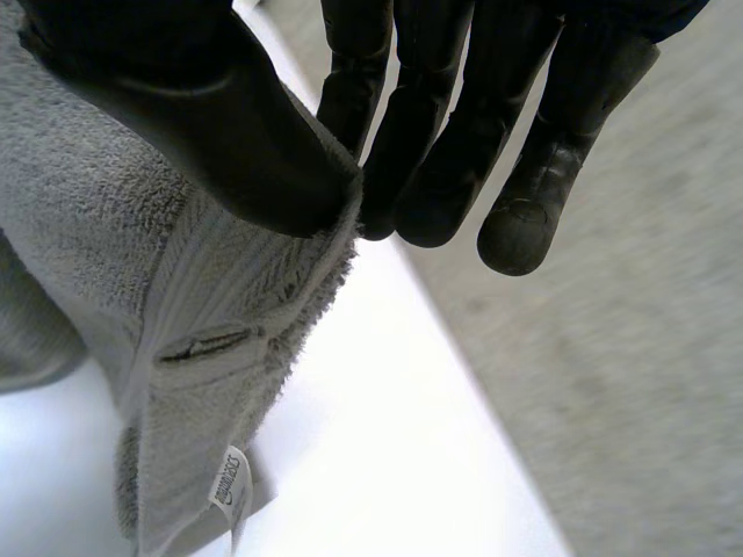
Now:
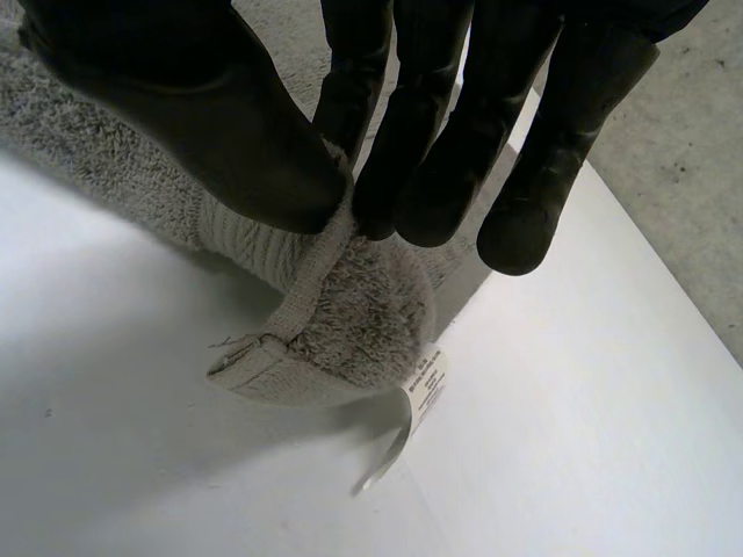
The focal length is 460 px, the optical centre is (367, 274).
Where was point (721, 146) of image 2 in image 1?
[502, 293]
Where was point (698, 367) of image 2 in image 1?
[470, 459]
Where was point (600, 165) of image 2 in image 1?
[430, 292]
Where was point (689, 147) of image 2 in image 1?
[484, 290]
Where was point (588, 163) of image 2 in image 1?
[421, 289]
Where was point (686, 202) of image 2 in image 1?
[483, 328]
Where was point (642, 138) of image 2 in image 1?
[456, 277]
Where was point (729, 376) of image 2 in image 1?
[500, 462]
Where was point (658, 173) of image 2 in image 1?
[466, 304]
